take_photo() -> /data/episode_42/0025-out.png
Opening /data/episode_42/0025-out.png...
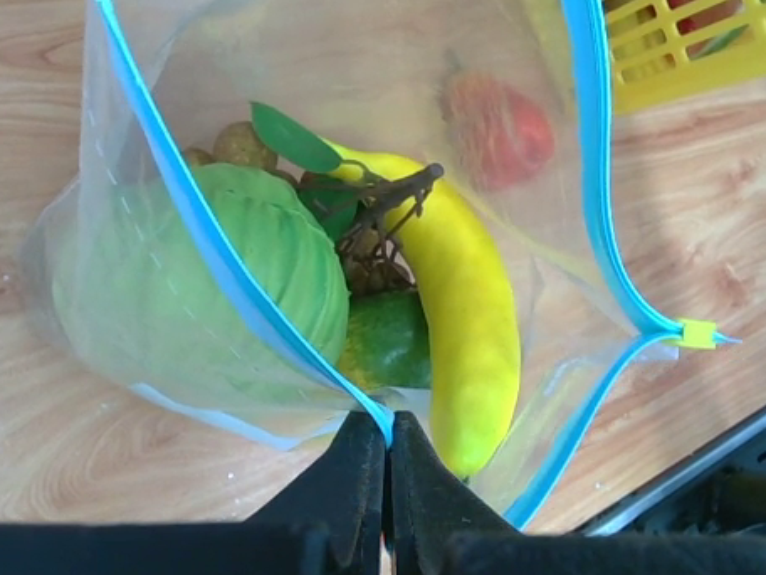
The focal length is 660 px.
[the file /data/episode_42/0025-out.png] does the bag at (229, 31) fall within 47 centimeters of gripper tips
Yes
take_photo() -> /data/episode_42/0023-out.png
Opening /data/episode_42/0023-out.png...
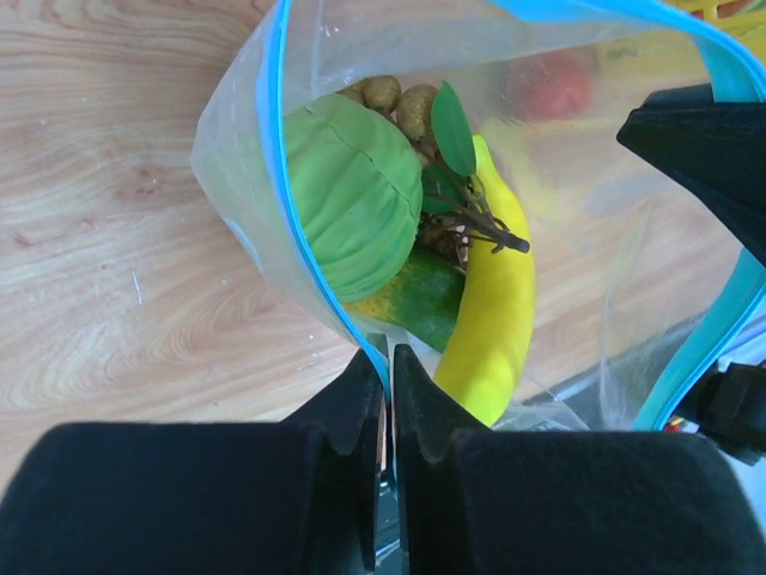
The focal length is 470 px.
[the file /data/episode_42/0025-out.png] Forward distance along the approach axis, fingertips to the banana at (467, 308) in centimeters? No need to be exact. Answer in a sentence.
Counting only the direction the gripper points, the banana at (467, 308) is ahead of the jaw tips by 8 centimeters.
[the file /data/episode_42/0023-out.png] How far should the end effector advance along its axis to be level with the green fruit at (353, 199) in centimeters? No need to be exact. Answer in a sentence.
Depth-wise, along the approach, the green fruit at (353, 199) lies in front of the fingers by 6 centimeters.
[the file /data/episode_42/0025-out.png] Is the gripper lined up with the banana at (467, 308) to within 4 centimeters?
No
